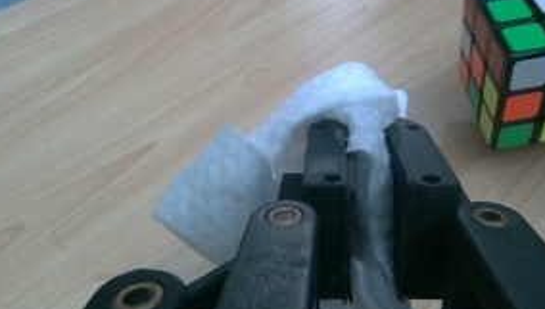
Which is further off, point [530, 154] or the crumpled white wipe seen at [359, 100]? Point [530, 154]
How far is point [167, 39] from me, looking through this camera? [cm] About 29.3 cm
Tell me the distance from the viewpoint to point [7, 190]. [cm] About 23.2 cm
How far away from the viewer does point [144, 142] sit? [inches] About 9.5 in
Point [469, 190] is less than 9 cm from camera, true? Nope
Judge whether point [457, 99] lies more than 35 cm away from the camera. Nope
